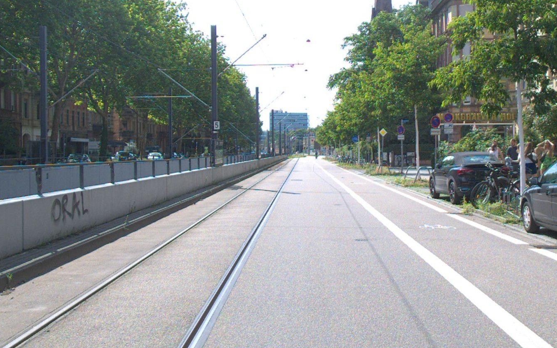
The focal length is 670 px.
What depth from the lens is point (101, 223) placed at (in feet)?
43.4

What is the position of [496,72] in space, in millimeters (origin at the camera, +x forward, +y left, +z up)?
(15744, -5222, 2308)

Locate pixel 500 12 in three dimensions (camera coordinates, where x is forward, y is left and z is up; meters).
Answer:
(17.79, -6.04, 4.18)

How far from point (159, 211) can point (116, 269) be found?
7.18 metres

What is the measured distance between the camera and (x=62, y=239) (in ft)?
36.3

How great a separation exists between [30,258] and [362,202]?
13.4m

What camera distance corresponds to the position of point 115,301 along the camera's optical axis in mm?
7158

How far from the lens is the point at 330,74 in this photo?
240 ft

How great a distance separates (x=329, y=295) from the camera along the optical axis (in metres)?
7.38

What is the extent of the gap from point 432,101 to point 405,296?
25.8 m

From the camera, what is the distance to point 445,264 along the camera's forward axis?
30.7ft

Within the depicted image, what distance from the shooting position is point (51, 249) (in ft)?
32.8

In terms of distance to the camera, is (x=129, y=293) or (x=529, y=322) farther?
(x=129, y=293)

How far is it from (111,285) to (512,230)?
28.9 ft

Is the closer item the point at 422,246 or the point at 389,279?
the point at 389,279

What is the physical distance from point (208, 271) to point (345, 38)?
2726 inches

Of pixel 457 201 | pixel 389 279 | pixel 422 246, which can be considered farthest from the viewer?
pixel 457 201

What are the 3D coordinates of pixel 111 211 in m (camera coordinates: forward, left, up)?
(14.04, 3.42, -0.73)

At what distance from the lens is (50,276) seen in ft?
28.6

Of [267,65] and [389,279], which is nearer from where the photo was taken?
[389,279]

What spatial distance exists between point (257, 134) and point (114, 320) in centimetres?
5540

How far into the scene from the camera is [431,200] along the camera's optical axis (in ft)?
71.6

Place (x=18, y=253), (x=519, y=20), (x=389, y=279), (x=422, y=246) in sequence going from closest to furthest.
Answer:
(x=389, y=279), (x=18, y=253), (x=422, y=246), (x=519, y=20)
